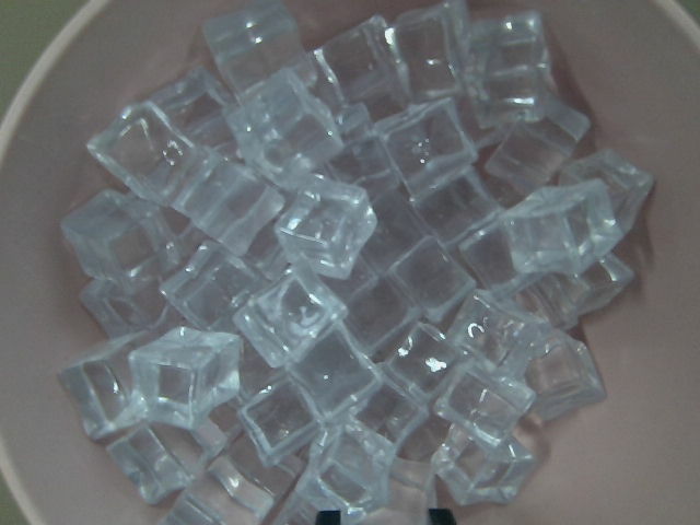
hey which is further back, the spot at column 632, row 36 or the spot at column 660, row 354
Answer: The spot at column 660, row 354.
